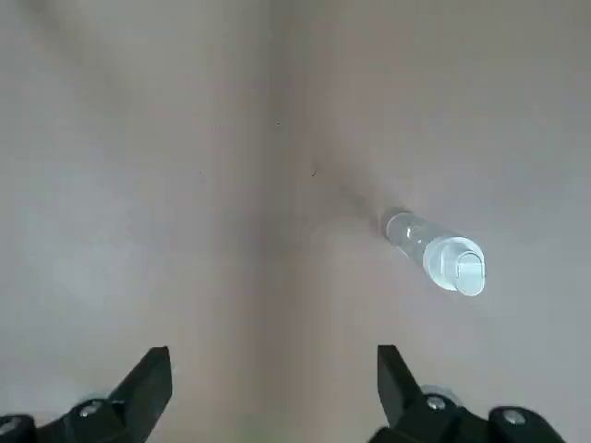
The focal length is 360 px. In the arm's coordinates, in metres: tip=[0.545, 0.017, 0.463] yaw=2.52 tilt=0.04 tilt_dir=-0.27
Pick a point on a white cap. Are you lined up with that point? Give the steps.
White cap: pixel (452, 258)
Spot straight below the gripper: (303, 220)
Offset right in the picture ≈ 0.160 m
Offset up in the picture ≈ -0.012 m
Picture right, in the arm's axes = (cos(yaw), sin(yaw)) = (cos(2.52), sin(2.52)) = (-0.813, 0.582)
Picture up, in the arm's axes = (-sin(yaw), cos(yaw)) = (-0.582, -0.813)
Move = offset right × picture right + offset up × picture up = 0.160 × (-0.813, 0.582) + (-0.012) × (-0.582, -0.813) = (-0.123, 0.103) m
Target = tip + move = (0.545, 0.017) + (-0.123, 0.103) = (0.422, 0.120) m
Distance to move = √((-0.123)² + 0.103²) = 0.160 m
Lined up (within 0.02 m)? 0.160 ≥ 0.02, so no
